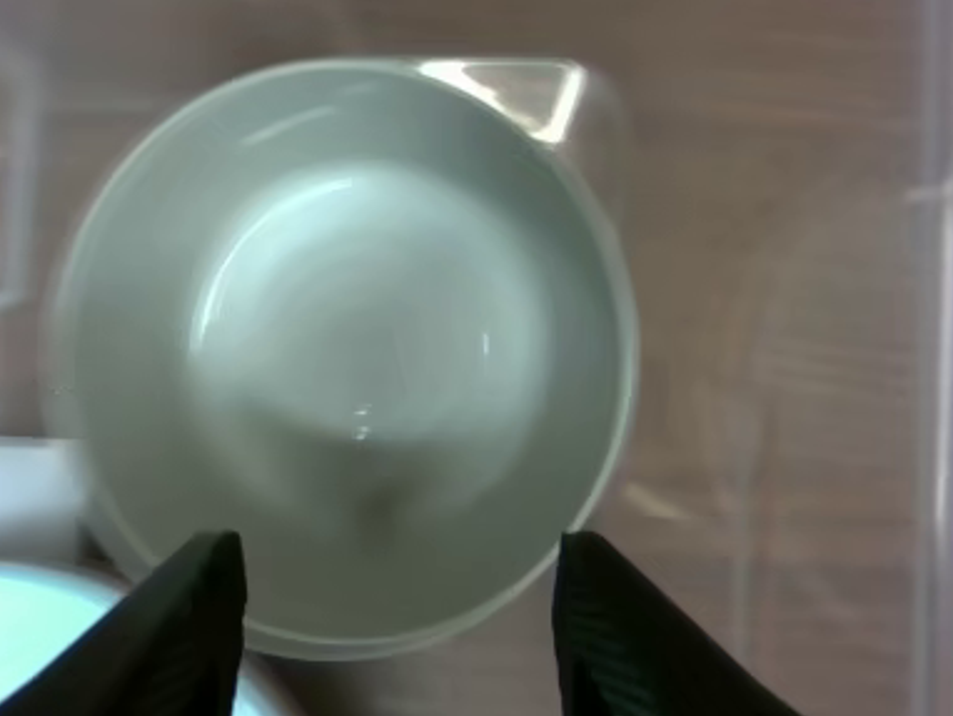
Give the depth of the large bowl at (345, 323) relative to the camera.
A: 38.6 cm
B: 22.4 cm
B

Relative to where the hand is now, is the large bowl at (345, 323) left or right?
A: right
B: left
B

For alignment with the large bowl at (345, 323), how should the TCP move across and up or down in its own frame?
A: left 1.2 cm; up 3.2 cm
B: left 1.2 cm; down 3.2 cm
B

